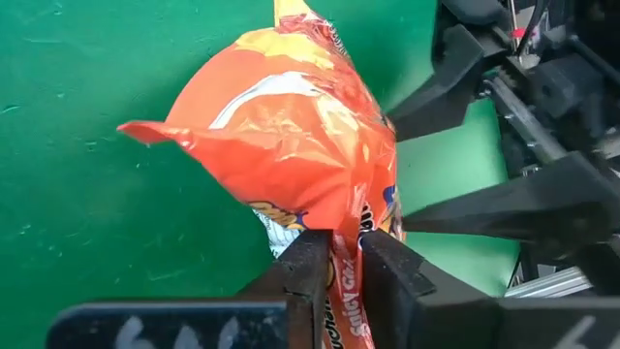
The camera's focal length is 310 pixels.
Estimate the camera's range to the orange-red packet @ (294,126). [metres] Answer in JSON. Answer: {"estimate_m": 0.089}
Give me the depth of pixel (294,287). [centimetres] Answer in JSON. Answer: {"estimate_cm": 6.2}
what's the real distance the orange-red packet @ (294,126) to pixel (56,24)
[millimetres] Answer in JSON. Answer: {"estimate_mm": 75}
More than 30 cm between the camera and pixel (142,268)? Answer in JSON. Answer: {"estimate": false}
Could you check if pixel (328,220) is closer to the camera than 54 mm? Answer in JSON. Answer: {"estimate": false}
